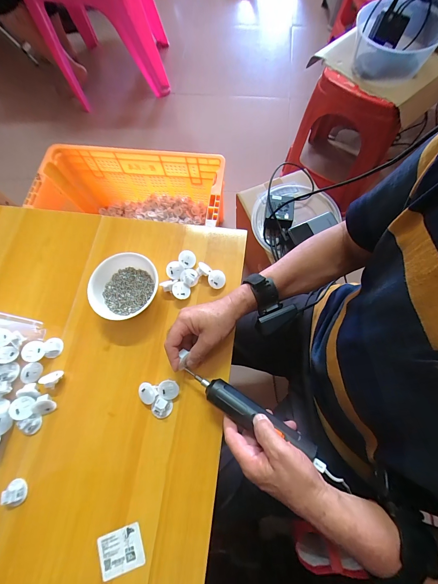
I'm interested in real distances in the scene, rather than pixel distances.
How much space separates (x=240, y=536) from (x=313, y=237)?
0.784 meters

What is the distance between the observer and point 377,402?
0.994 ft

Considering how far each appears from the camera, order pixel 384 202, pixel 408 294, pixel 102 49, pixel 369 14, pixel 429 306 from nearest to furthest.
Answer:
pixel 429 306
pixel 408 294
pixel 384 202
pixel 369 14
pixel 102 49

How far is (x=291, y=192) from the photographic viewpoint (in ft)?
2.369

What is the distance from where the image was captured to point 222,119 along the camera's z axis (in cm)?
115.2

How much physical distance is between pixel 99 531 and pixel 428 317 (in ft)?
1.642

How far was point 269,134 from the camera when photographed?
1.268m

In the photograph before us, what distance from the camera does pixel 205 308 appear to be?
412mm

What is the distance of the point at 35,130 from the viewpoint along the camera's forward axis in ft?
3.687

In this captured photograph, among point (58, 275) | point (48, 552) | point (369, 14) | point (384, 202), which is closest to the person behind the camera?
point (384, 202)

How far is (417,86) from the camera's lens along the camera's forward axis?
64.8 centimetres

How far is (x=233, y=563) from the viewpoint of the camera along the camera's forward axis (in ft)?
2.162

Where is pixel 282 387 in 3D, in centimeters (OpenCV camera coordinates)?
(21.3, 31.5, 87.8)

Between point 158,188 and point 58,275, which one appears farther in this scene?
point 158,188

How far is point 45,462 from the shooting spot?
16.54 inches

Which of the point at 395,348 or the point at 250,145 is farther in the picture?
the point at 250,145

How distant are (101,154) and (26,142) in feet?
1.930

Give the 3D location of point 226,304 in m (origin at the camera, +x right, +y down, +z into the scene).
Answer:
(0.012, 0.018, 0.408)

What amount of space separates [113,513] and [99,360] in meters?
0.219

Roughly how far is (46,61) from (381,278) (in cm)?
163.3

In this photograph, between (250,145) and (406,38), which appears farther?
(250,145)

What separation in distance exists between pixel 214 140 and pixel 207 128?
2.75 inches

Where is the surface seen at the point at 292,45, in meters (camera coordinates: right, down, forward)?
(0.409, -1.372, 1.413)
